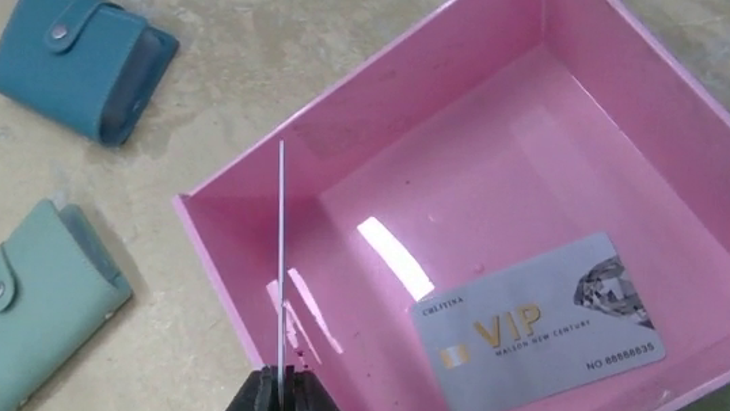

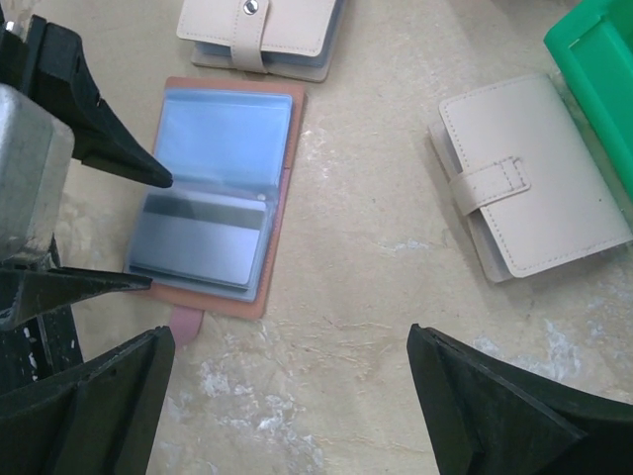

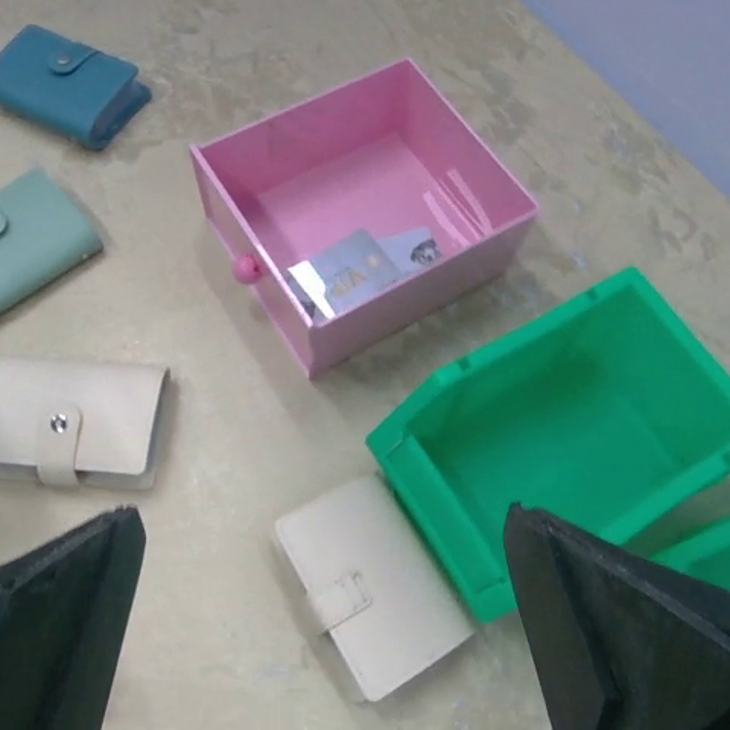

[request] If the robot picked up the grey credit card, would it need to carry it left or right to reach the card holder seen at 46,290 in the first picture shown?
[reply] left
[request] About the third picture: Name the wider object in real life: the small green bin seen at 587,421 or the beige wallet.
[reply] small green bin
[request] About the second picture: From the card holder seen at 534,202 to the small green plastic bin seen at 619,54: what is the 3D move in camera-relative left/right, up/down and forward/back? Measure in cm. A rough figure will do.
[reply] right 4, up 7 and back 1
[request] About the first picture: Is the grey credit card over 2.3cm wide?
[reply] yes
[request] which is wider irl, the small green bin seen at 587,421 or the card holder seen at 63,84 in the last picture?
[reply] small green bin
